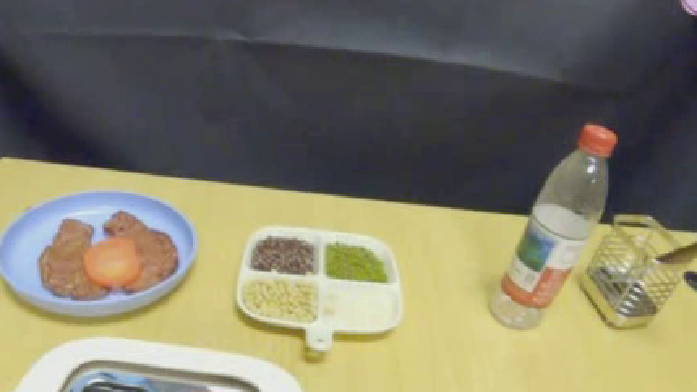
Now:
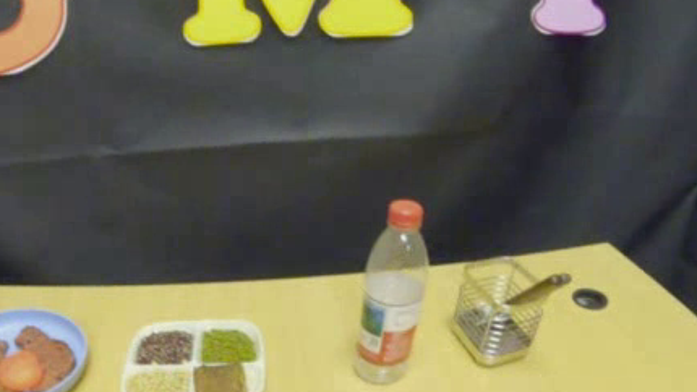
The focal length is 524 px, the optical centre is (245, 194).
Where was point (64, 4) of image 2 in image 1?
out of view
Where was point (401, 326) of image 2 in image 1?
[563, 263]
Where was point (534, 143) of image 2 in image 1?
[656, 117]
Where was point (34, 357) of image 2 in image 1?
[130, 247]
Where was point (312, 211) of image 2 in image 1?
[439, 141]
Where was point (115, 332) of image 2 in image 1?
[228, 231]
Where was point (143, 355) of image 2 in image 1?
[260, 260]
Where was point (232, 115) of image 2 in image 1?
[380, 24]
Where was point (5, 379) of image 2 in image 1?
[92, 270]
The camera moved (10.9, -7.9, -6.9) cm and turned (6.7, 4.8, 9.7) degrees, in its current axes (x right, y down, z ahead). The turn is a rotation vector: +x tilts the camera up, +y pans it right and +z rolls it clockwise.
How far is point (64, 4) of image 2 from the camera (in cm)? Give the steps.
In image 1: out of view, so can't triangulate
Depth by eye ≈ 71.0 cm
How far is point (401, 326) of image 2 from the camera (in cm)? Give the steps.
In image 1: (563, 263)
Lens distortion: too large to triangulate
Depth by eye ≈ 49.4 cm
